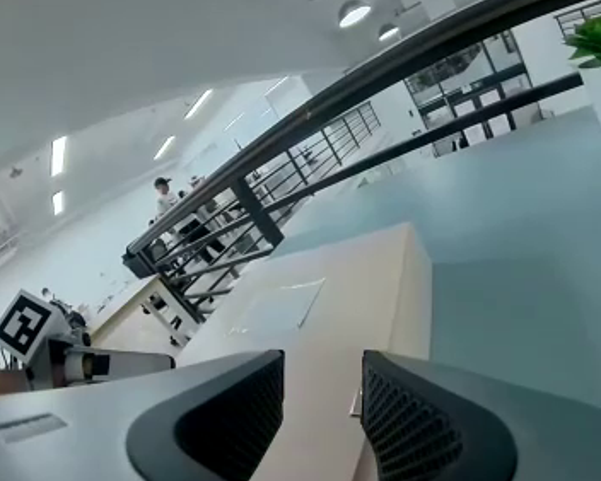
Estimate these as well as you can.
| camera depth of the folder at [320, 294] (cm) | 22.1 |
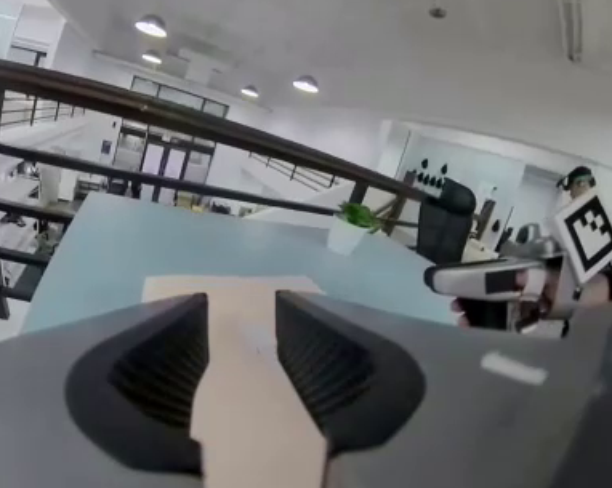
| camera depth of point [406, 261] (cm) | 91.0 |
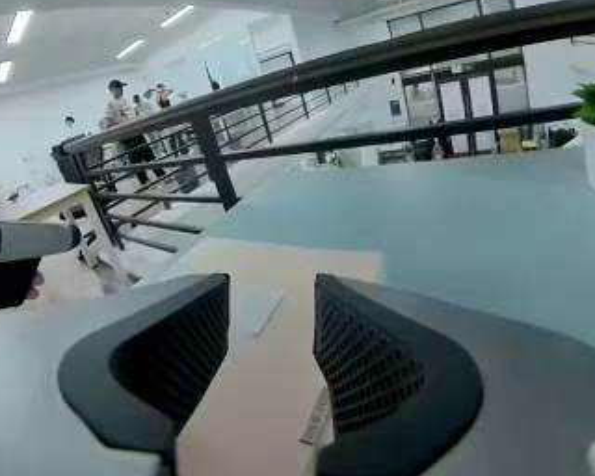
| camera depth of point [411, 248] (cm) | 36.1 |
